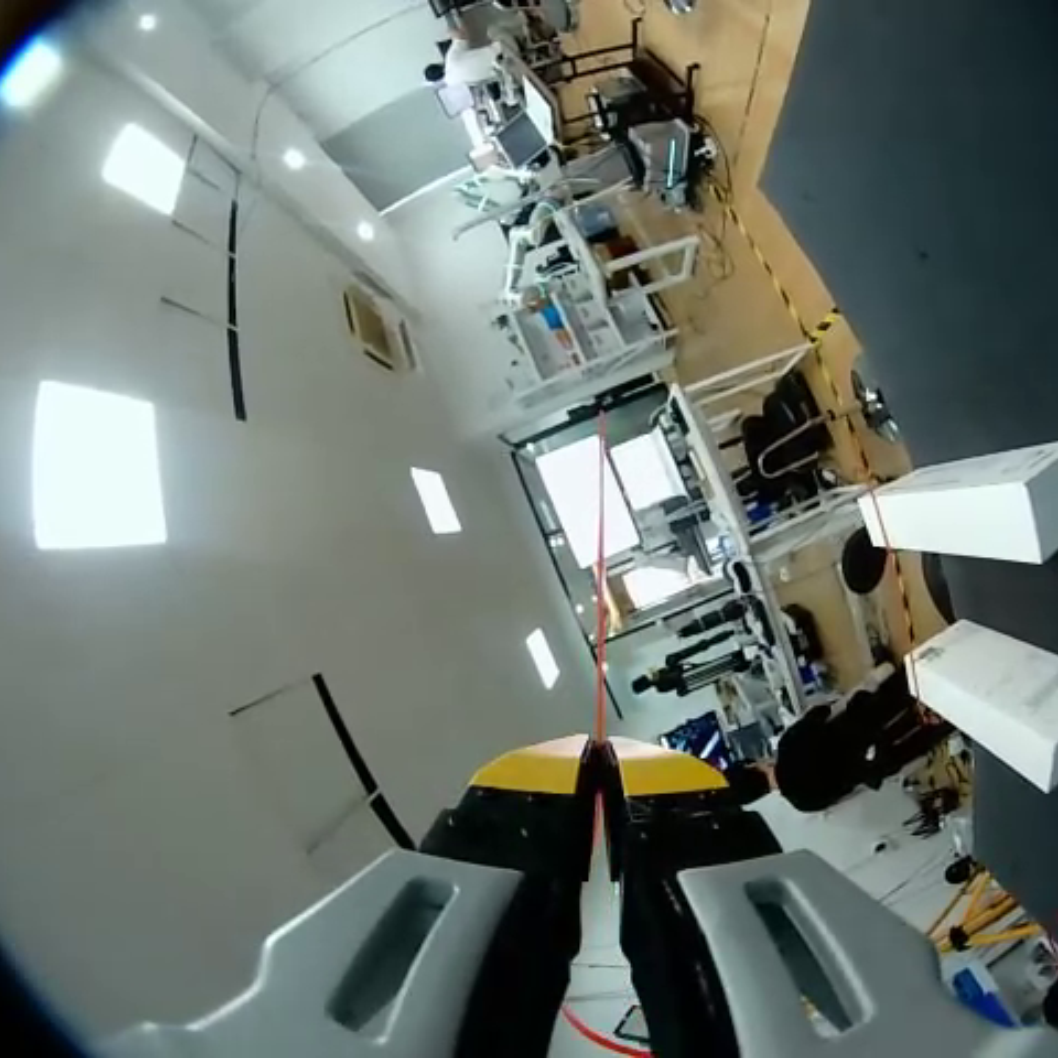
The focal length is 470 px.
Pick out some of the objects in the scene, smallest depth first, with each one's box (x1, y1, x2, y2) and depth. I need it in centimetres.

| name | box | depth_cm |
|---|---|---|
| white metal frame | [668, 344, 866, 714] | 194.4 |
| computer monitor | [536, 436, 641, 569] | 234.1 |
| computer monitor | [659, 712, 736, 771] | 241.6 |
| white metal frame | [602, 236, 701, 295] | 265.2 |

